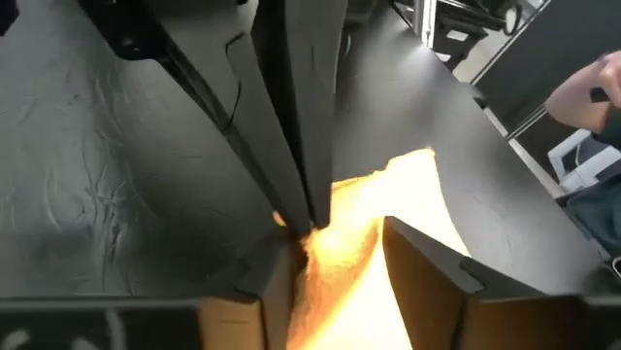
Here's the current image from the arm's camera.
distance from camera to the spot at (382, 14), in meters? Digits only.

0.376

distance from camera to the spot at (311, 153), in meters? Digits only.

0.079

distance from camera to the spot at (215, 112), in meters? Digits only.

0.076

